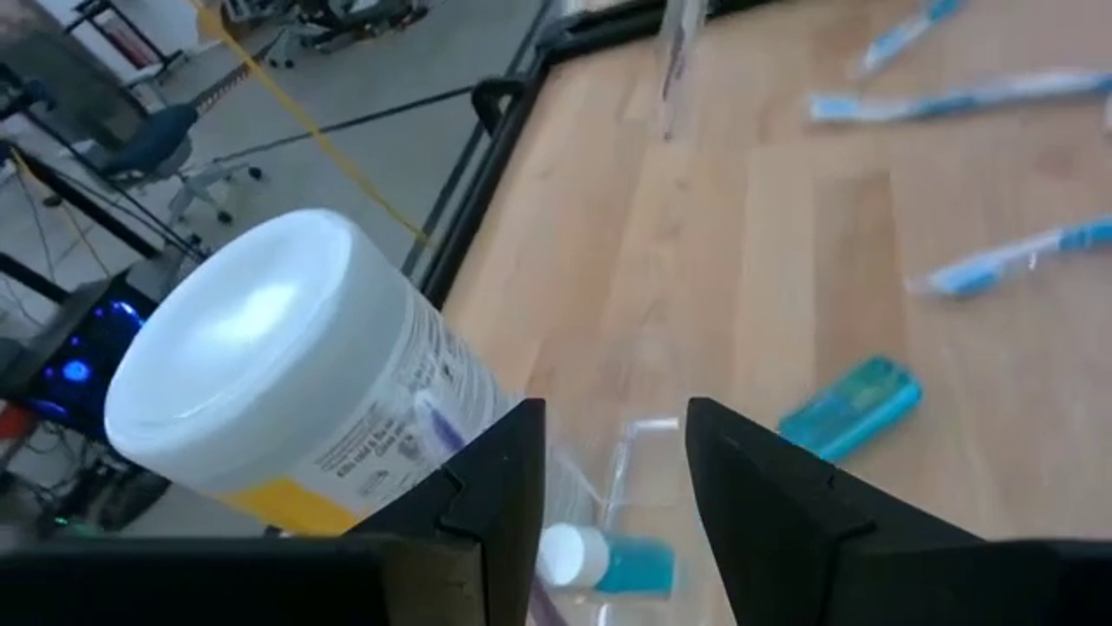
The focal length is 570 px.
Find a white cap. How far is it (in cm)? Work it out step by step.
Position in the image: (574, 557)
Opposite edges: (574, 526), (574, 586)
Apparent size = 586 - 526 = 60 px
Physical size ≈ 2.2 cm
Distance from the camera = focal length * physical size / apparent size = 570 * 2.2 / 60 = 20.9 cm
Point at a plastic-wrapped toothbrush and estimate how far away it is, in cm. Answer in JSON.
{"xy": [975, 275], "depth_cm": 30.6}
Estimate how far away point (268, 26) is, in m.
4.58
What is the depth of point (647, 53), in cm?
61.7
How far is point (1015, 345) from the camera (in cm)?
28.5
